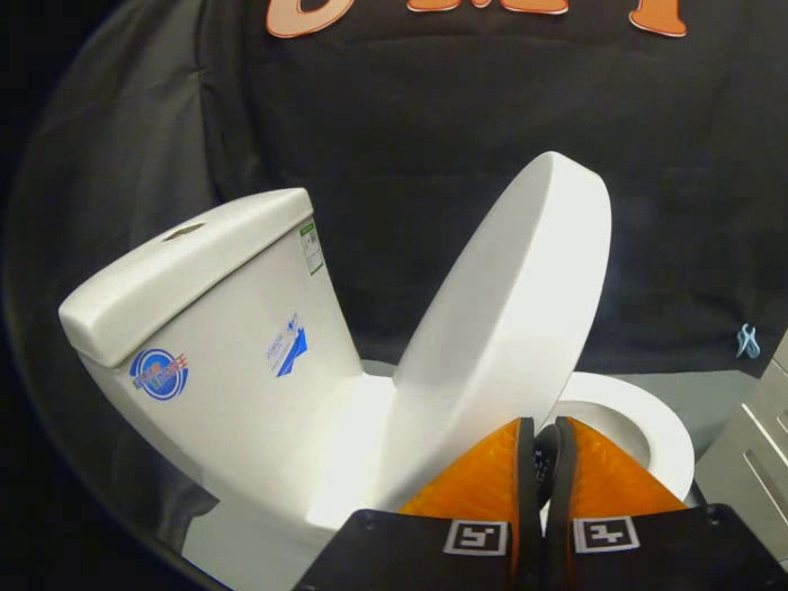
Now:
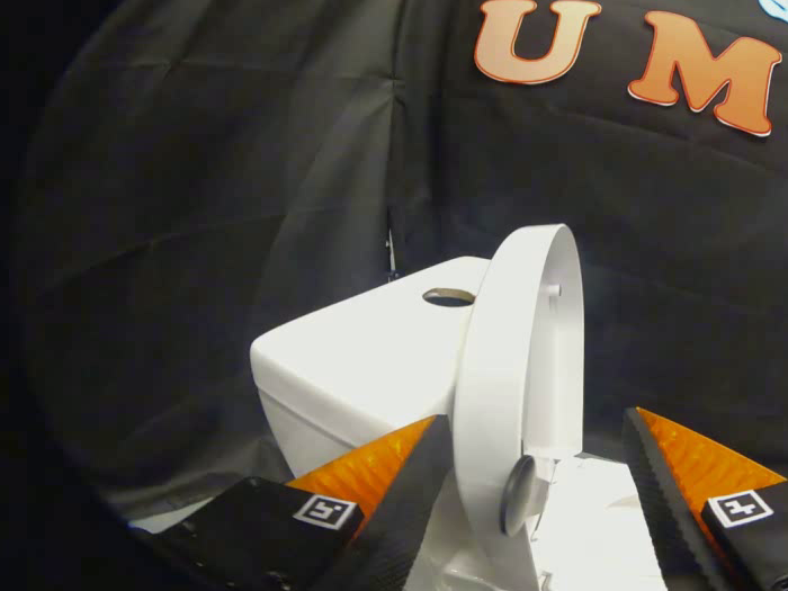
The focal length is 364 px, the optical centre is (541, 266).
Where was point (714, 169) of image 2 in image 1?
[507, 54]
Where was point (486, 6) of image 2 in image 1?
out of view
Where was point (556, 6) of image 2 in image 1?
out of view
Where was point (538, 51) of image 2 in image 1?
[321, 0]
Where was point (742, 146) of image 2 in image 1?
[539, 28]
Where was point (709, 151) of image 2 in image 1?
[502, 38]
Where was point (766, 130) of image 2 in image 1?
[562, 7]
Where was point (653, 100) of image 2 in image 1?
[434, 8]
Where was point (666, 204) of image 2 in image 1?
[466, 99]
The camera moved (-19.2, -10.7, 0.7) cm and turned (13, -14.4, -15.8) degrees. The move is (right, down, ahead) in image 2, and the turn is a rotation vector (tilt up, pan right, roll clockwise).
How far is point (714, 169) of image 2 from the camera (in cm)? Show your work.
Match in image 1: (507, 54)
Lens distortion: too large to triangulate
Depth by eye ~ 85.3 cm
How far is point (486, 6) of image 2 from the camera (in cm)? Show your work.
Match in image 1: out of view, so can't triangulate
Depth by eye ~ 83.6 cm
